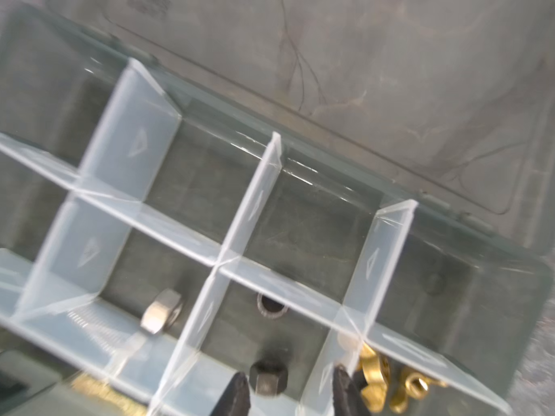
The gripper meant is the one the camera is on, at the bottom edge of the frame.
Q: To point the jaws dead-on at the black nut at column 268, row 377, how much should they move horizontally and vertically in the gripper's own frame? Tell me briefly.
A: Move the gripper 13mm left and 49mm down.
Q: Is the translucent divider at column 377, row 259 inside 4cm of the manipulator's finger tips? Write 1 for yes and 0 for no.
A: 0
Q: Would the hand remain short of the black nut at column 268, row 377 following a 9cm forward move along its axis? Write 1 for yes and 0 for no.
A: 0
